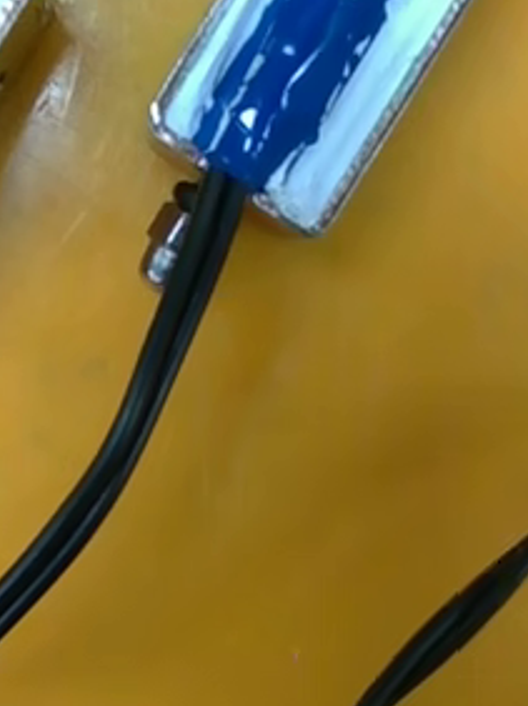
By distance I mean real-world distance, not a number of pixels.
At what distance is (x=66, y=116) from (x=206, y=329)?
0.070 feet

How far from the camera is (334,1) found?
0.073 meters

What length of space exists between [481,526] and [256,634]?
0.079 feet

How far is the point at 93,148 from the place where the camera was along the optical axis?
0.085m

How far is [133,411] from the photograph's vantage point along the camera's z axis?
0.228 feet

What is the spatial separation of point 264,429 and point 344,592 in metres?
0.018

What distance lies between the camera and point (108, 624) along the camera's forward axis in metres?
0.091

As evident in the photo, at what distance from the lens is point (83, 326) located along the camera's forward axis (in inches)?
3.42

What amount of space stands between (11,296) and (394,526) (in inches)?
1.61

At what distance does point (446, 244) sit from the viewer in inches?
3.51

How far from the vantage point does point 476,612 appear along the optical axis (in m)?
0.094

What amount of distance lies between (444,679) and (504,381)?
30 mm

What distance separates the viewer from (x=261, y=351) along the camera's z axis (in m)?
0.089

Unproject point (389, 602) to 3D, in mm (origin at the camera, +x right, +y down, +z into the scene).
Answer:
(12, 24, 94)

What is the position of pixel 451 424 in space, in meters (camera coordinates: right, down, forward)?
(0.017, 0.007, 0.092)

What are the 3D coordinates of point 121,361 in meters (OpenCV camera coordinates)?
(-0.013, 0.001, 0.088)

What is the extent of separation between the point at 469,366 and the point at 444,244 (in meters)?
0.011

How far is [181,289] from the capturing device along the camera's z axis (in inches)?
2.77
